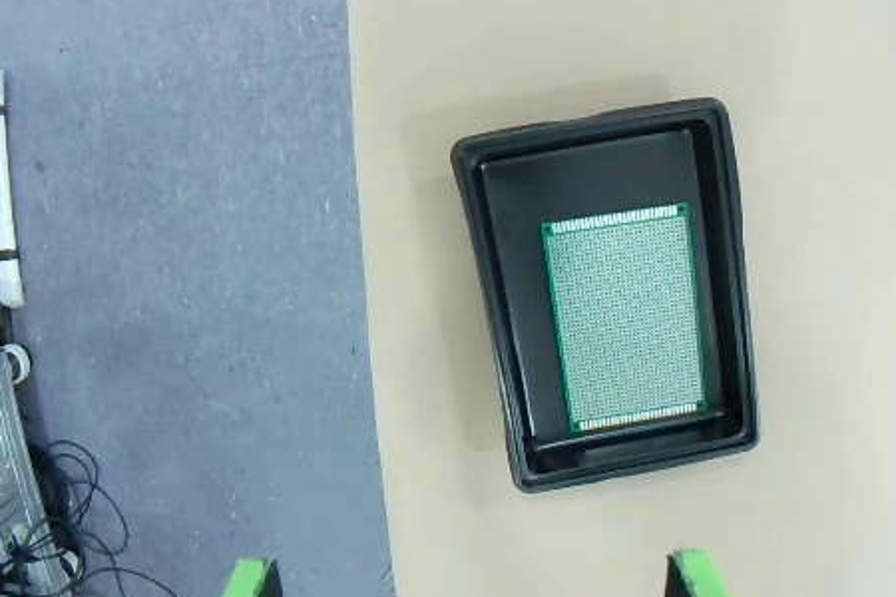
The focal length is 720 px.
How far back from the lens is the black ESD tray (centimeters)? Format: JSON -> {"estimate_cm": 36.0}
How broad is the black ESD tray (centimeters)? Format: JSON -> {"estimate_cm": 13.3}
